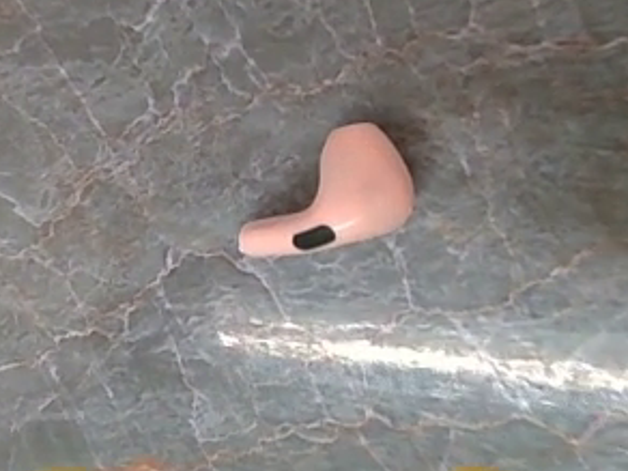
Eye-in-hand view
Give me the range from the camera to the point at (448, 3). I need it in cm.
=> 11.5 centimetres
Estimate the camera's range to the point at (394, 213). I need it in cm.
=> 12.1 centimetres
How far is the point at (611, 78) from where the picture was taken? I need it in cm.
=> 11.1 centimetres
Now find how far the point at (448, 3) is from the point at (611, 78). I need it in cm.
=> 2.4 centimetres
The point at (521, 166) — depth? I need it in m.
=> 0.120 metres
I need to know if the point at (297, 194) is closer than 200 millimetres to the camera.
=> Yes
